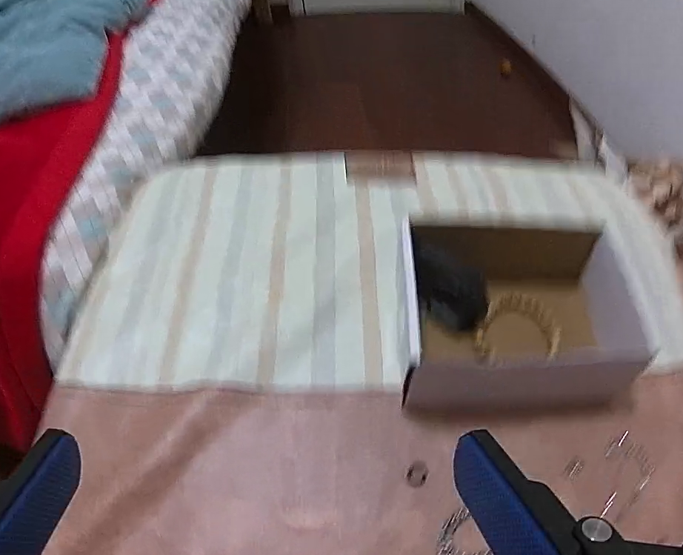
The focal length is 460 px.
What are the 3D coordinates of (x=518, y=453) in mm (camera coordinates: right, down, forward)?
(130, 120, 289)

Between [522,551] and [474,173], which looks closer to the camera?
[522,551]

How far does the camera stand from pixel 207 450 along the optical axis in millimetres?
291

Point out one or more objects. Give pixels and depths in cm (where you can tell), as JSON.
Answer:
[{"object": "chain bracelet", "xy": [461, 545]}, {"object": "gold beaded bracelet", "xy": [521, 327]}, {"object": "black band", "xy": [450, 290]}, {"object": "open cardboard box", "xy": [528, 382], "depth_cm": 28.1}, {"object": "small dark ring", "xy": [418, 475]}]

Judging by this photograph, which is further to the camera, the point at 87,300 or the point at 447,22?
the point at 447,22

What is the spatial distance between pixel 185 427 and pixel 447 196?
33.0 cm

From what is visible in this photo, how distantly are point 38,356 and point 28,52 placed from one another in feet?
1.72

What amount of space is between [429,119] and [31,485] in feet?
4.83

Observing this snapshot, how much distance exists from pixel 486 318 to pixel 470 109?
4.199ft

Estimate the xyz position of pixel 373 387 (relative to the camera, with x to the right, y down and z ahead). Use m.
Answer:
(0.025, 0.079, 0.325)

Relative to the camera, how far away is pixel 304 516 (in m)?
0.26

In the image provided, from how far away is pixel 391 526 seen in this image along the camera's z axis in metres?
0.26

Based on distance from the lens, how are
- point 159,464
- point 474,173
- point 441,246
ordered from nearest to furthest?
1. point 159,464
2. point 441,246
3. point 474,173

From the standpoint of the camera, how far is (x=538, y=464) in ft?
0.93

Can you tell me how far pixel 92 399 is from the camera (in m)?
0.31

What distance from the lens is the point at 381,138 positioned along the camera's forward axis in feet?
4.33

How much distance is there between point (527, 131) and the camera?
1.36 metres

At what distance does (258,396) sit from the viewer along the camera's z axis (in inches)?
12.58
